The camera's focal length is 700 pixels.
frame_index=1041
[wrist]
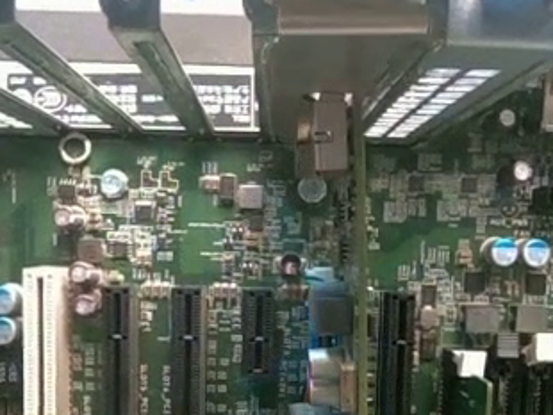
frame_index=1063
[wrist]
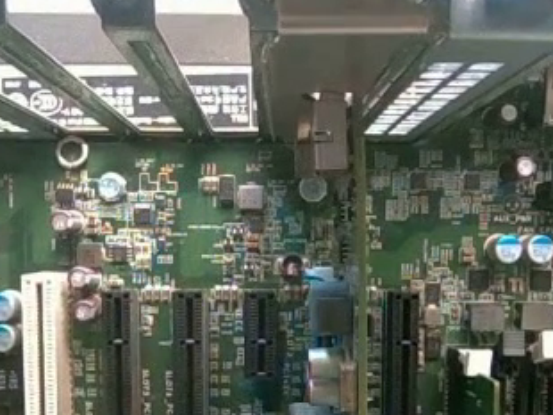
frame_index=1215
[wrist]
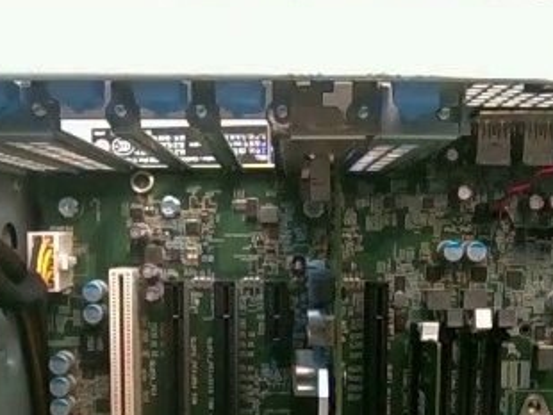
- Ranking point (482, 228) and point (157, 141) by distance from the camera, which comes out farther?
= point (482, 228)
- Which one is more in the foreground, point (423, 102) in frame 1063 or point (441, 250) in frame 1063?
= point (423, 102) in frame 1063
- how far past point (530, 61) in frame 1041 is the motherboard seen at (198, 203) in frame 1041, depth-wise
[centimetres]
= 9.9
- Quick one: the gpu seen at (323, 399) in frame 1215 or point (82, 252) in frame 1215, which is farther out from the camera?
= point (82, 252) in frame 1215
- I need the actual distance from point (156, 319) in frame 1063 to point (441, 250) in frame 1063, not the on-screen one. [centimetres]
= 8.7
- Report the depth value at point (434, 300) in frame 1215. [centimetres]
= 28.3
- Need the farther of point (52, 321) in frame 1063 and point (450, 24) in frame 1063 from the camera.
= point (52, 321) in frame 1063
